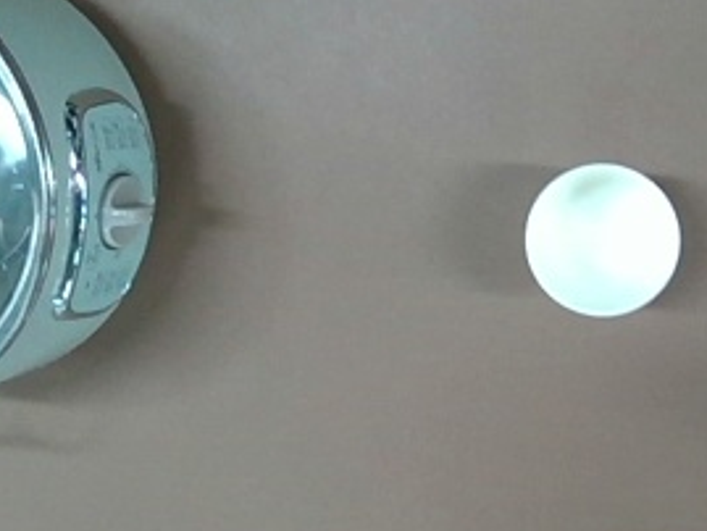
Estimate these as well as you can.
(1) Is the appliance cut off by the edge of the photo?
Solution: Yes, only part of the appliance is in view.
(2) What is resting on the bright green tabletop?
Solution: The surface is brownish, not green.
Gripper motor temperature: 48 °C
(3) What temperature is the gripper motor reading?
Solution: The gripper motor is reading 48 °C.
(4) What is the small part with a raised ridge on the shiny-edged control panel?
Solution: A control knob.
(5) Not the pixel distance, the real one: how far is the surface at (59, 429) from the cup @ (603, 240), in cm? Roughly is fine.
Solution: Approximately 38 cm.
